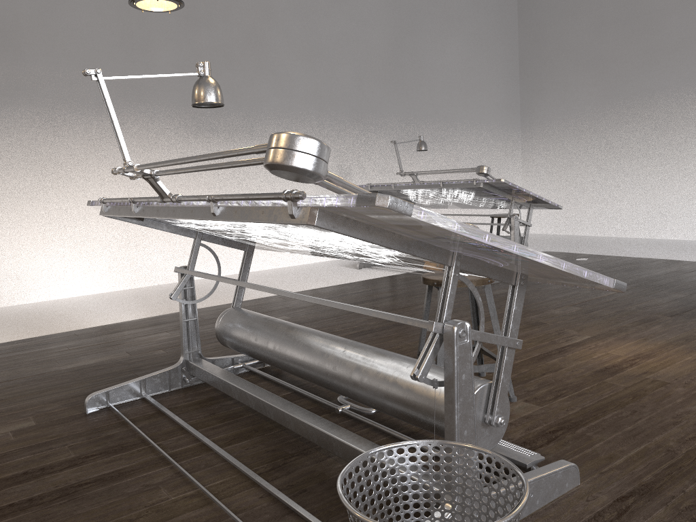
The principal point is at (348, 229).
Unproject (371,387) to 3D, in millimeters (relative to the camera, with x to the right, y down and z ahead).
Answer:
(75, 507, 1937)

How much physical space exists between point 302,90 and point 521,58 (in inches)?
166

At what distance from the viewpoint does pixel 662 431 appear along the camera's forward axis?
2.14 m

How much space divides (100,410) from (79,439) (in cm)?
30

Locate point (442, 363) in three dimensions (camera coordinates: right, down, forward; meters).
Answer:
(0.39, 0.55, 2.47)

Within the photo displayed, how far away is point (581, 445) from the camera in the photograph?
2064 mm

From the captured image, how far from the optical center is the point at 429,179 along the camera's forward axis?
8441mm

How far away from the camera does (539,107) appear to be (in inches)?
367

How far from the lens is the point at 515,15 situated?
373 inches

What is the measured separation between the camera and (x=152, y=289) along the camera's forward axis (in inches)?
232

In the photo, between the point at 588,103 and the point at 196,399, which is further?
the point at 588,103

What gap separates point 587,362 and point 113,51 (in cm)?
505

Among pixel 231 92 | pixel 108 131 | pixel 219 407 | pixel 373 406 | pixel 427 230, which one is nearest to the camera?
pixel 427 230

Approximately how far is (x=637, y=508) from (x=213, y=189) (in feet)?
17.9

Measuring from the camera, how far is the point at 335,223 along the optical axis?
131 cm

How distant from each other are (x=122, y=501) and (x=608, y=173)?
817 centimetres

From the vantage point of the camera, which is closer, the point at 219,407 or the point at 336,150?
the point at 219,407

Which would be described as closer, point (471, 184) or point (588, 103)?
point (471, 184)

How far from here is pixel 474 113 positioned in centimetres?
896

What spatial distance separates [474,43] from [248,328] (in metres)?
7.42

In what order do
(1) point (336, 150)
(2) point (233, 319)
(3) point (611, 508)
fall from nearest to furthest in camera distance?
(3) point (611, 508), (2) point (233, 319), (1) point (336, 150)

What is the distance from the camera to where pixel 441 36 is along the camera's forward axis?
849cm

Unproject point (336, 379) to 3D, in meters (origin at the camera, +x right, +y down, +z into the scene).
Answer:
(-0.04, 0.52, 2.09)
